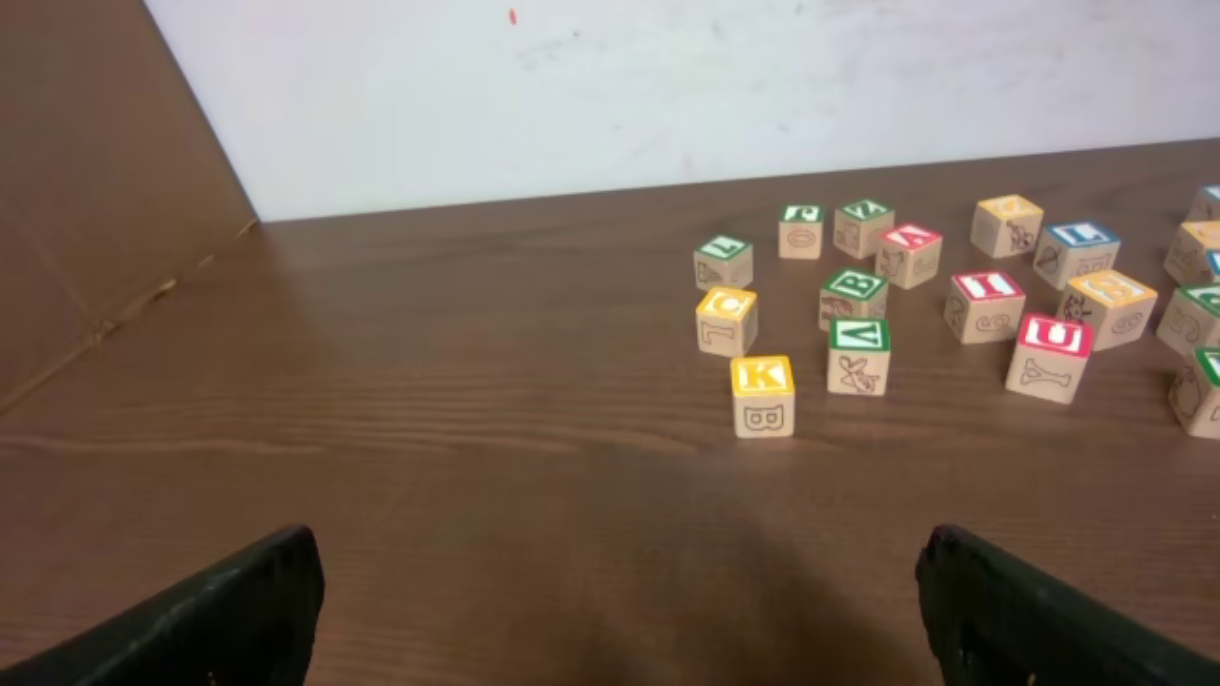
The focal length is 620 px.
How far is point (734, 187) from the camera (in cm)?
58.0
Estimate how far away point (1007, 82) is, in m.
0.52
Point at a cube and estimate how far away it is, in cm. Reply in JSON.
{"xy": [858, 372], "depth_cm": 32.9}
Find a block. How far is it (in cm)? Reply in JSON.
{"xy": [1053, 340], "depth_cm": 30.5}
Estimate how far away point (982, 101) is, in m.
0.53
